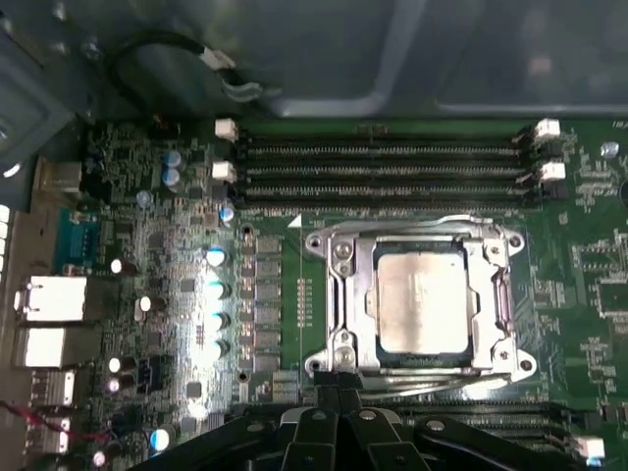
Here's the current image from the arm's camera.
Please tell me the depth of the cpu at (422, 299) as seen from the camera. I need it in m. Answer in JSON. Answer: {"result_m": 0.172}
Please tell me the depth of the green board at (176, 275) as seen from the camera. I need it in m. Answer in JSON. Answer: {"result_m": 0.183}
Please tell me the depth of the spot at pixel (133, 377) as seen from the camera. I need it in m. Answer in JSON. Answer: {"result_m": 0.169}
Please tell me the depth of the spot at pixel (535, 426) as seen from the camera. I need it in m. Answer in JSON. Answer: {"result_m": 0.168}
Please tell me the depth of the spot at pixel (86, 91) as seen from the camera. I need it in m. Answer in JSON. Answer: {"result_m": 0.150}
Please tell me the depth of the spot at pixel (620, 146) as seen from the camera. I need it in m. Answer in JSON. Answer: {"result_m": 0.194}
